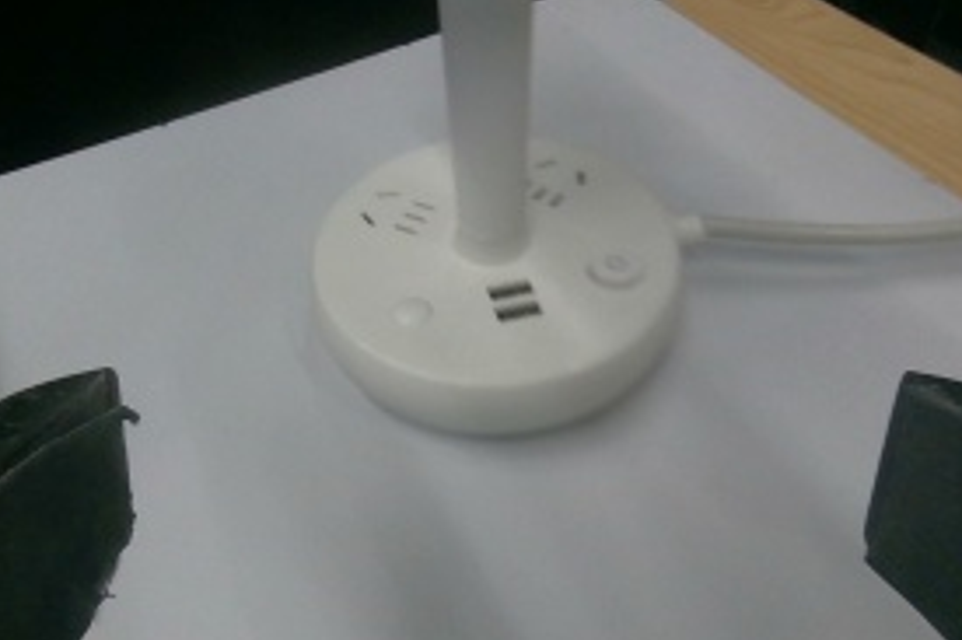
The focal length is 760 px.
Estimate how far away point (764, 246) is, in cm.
26.8
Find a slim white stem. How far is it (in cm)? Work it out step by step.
Pixel: (487, 96)
Edges: (449, 99), (529, 99)
Apparent size = 529 − 449 = 80 px
Real size ≈ 2.1 cm
Distance from the camera = focal length × real size ÷ apparent size = 760 × 2.1 ÷ 80 = 19.9 cm
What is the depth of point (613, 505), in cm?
21.1
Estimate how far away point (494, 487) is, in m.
0.217
